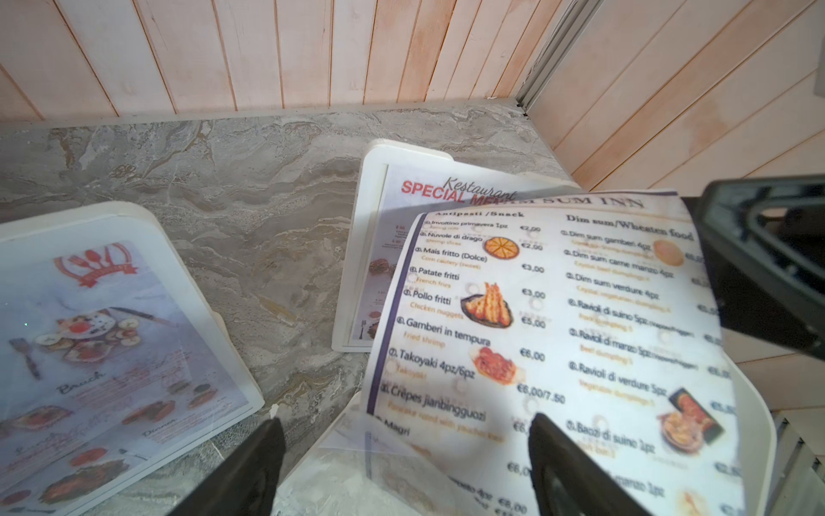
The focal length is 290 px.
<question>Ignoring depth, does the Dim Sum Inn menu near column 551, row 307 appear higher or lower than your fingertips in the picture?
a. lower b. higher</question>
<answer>b.</answer>
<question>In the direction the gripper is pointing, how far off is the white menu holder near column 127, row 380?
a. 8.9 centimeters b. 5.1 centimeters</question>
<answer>b.</answer>
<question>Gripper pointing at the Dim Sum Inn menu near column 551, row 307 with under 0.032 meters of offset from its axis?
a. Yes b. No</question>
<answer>b.</answer>
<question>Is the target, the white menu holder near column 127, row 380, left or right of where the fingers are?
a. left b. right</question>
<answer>a.</answer>
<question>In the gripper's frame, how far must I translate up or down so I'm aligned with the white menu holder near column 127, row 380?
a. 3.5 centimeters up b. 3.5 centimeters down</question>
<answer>b.</answer>
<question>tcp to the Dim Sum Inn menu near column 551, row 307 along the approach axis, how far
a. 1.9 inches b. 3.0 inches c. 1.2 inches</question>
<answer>a.</answer>
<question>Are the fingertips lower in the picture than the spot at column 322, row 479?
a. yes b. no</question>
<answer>b.</answer>
